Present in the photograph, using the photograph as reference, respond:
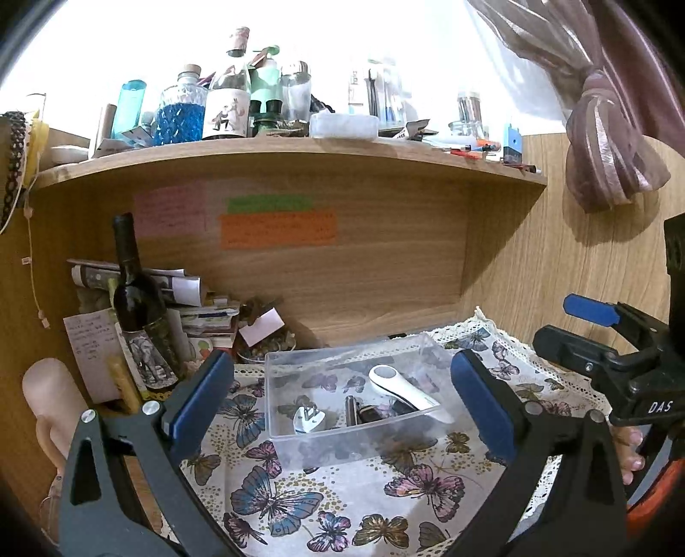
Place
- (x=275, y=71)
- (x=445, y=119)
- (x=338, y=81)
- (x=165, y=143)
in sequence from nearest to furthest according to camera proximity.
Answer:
(x=165, y=143)
(x=275, y=71)
(x=338, y=81)
(x=445, y=119)

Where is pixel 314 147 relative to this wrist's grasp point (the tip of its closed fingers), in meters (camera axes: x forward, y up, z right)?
(0.096, 0.157, -0.026)

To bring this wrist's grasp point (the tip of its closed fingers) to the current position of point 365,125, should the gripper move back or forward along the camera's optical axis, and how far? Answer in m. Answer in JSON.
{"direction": "forward", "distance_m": 0.084}

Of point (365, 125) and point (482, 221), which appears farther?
point (482, 221)

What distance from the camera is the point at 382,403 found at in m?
0.358

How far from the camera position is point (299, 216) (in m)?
0.455

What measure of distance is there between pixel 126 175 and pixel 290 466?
1.288ft

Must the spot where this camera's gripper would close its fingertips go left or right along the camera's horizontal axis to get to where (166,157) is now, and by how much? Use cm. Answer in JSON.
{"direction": "left", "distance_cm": 16.2}

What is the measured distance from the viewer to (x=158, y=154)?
0.181 m

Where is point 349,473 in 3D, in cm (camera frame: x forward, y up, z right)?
(24.0, -22.4, 0.8)

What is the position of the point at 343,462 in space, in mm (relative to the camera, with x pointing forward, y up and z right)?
(252, -215, 1)

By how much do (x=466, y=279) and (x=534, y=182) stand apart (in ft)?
0.987

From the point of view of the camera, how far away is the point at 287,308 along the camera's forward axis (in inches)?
19.56

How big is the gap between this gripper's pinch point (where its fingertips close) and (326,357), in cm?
27.7

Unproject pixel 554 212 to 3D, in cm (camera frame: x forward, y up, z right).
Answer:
(33.5, 11.1, 36.4)

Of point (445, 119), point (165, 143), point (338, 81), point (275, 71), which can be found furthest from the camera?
point (445, 119)

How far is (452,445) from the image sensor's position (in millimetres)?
268

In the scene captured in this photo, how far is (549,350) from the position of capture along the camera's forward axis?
0.354ft

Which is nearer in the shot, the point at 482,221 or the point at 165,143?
the point at 165,143

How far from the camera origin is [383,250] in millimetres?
523

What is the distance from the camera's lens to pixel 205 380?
0.269 ft

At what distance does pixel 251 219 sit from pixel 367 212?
21.6 centimetres

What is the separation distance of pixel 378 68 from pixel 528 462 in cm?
54.1

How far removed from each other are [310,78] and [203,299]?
1.247 feet

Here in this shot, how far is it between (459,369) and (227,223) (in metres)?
0.427

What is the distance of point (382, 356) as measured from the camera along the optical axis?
46.5 centimetres

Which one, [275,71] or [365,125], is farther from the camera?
[275,71]
